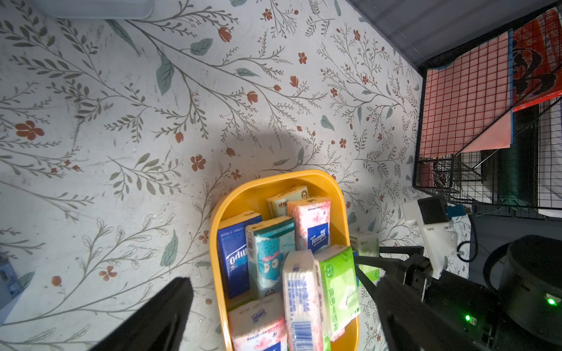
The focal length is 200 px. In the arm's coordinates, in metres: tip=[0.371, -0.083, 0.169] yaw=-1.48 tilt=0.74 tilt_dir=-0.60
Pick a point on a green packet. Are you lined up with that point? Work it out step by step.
Green packet: at (336, 279)
Where the gripper would land, going straight down: (221, 238)
Gap right in the image ≈ 0.106 m
Gap up in the image ≈ -0.042 m
Image right, in the arm's axes = (cos(yaw), sin(yaw)) = (cos(-1.48), sin(-1.48)) = (0.091, -0.996)
Image up, in the arm's axes = (-sin(yaw), cos(yaw)) = (0.996, 0.091)
Move = gap right × image right + gap up × image up = 0.106 × (0.091, -0.996) + (-0.042) × (0.996, 0.091) = (-0.032, -0.109) m
Target = tip + move = (0.371, -0.083) + (-0.032, -0.109) = (0.339, -0.192) m
Distance to move = √((-0.032)² + (-0.109)²) = 0.114 m
Lined up (within 0.02 m)? 0.114 ≥ 0.02, so no
